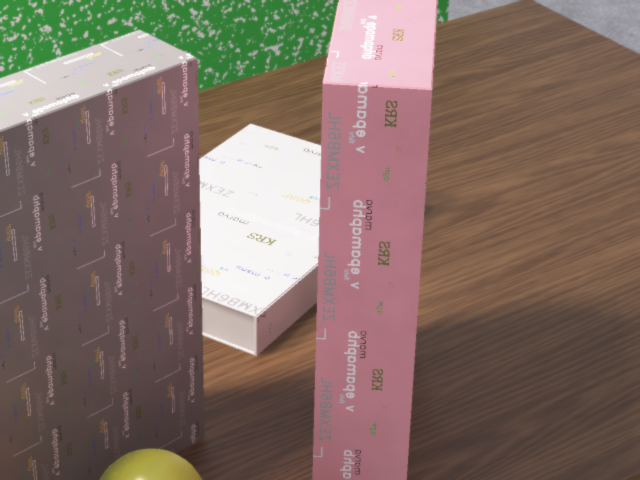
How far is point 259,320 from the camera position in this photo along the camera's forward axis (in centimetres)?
110.9

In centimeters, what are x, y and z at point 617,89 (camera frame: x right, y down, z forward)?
(27.5, -13.9, 149.2)

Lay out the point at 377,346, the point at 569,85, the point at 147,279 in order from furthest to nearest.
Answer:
1. the point at 569,85
2. the point at 147,279
3. the point at 377,346

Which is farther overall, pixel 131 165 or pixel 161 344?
pixel 161 344

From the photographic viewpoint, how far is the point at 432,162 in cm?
136.4

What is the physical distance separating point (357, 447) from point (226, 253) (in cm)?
28.8

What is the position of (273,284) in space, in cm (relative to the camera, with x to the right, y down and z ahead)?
(-3.3, 3.1, 113.8)

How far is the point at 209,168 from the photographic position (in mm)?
1279

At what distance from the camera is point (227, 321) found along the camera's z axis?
3.686ft

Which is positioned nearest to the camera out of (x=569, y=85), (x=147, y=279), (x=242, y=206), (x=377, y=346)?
(x=377, y=346)

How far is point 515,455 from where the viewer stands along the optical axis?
103.4 cm

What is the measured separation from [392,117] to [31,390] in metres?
0.268

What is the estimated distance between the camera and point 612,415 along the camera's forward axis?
3.518 feet

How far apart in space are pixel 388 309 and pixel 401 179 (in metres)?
0.081

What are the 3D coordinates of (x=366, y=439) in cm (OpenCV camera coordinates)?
(2.6, 11.3, 91.6)

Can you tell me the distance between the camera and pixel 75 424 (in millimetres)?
949

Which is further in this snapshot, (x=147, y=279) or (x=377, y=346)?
(x=147, y=279)

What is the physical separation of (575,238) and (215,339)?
0.311m

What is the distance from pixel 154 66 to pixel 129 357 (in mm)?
181

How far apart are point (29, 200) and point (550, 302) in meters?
0.468

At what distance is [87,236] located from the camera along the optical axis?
0.895 meters

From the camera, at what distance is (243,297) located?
44.20 inches

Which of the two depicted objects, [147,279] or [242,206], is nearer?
[147,279]
